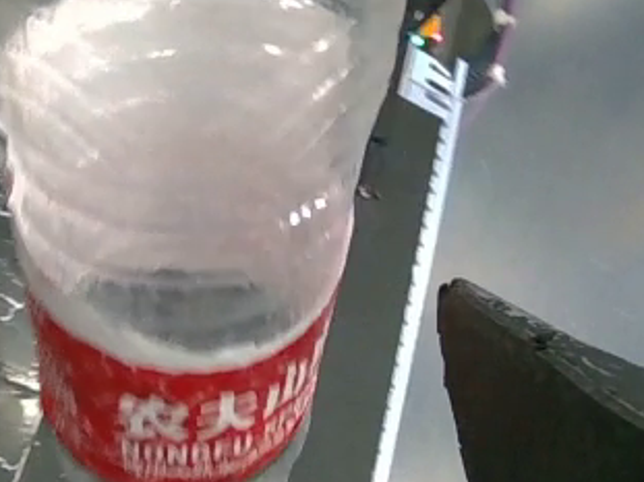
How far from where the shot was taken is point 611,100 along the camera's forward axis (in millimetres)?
574

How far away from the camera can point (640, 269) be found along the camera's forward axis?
1.811 feet

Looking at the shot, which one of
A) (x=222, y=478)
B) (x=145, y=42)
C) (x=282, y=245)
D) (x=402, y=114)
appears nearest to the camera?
(x=145, y=42)

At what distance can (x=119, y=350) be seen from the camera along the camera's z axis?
128mm

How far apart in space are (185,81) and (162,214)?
2.0 cm

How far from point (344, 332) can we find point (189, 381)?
0.899 ft

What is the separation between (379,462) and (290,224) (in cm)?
30.6

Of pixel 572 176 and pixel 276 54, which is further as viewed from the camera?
pixel 572 176

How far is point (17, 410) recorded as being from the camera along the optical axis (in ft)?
1.02

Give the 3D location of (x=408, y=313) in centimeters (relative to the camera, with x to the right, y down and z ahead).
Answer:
(4.4, 3.7, 43.2)

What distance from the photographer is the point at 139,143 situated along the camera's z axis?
103 millimetres

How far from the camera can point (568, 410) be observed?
10.2 cm

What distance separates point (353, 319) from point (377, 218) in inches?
2.23

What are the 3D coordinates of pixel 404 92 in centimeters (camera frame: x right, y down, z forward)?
(4.6, -8.5, 46.4)

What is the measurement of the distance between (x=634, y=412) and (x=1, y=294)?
0.28m

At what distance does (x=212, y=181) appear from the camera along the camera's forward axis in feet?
0.35

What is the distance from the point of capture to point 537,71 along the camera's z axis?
0.54 metres

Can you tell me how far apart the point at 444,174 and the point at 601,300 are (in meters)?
0.14

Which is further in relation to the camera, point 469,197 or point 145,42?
point 469,197

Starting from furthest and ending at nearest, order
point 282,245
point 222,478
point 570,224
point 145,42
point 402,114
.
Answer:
point 570,224 > point 402,114 > point 222,478 > point 282,245 > point 145,42

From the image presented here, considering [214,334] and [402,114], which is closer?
[214,334]

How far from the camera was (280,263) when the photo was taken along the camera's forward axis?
0.407ft

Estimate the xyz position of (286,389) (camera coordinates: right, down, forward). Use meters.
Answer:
(-0.007, 0.027, 0.151)
